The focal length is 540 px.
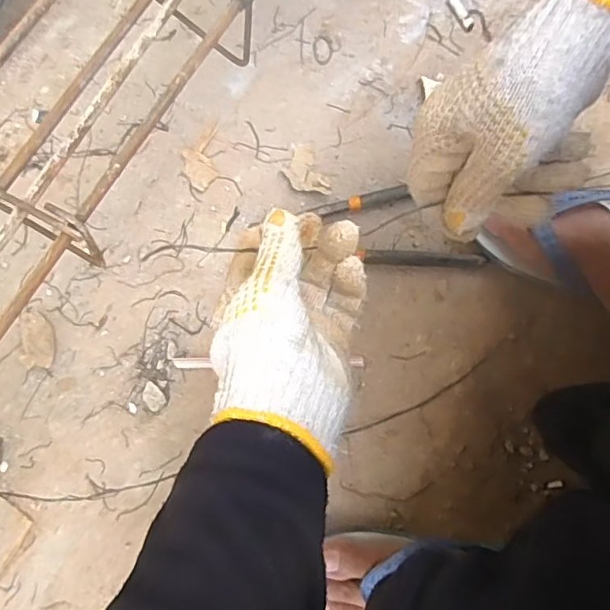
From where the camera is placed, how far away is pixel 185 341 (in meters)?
0.52

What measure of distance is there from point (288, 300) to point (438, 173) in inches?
4.92

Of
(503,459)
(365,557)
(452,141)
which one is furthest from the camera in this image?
(503,459)

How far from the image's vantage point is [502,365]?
1.733 ft

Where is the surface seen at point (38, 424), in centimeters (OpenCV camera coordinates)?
(-24.7, 10.9, 48.5)

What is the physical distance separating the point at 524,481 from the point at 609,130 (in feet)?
1.15

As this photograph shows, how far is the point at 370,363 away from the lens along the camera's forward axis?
0.52 meters

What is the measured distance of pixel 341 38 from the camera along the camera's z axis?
567 mm

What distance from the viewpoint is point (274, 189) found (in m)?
0.54

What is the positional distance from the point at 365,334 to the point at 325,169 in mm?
170

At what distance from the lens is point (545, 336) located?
53.1 centimetres

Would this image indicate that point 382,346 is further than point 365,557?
Yes

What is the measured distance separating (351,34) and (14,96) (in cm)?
36.9

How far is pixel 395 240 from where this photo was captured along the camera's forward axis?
1.749 feet

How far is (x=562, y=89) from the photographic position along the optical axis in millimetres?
263

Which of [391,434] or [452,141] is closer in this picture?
[452,141]

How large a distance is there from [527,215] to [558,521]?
16.2cm

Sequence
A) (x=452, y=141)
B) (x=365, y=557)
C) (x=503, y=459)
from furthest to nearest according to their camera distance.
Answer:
(x=503, y=459) > (x=365, y=557) > (x=452, y=141)

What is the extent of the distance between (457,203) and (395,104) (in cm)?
27.7

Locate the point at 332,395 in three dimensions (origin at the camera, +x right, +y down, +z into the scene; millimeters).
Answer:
(12, 42, 267)

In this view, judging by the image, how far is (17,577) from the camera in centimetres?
46.6

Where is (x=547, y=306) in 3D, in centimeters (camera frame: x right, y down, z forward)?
(22.1, -0.1, 52.9)
